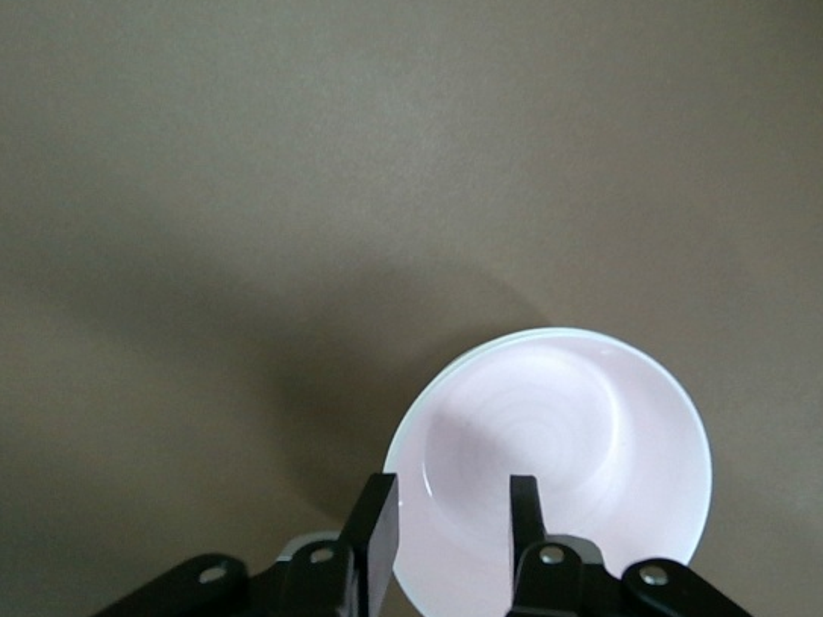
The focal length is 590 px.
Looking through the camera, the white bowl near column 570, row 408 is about 23.5 cm away.
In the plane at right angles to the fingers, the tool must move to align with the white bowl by 4.3 cm right and 0.7 cm up.
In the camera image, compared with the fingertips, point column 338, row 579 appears lower.
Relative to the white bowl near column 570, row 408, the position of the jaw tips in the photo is lower.
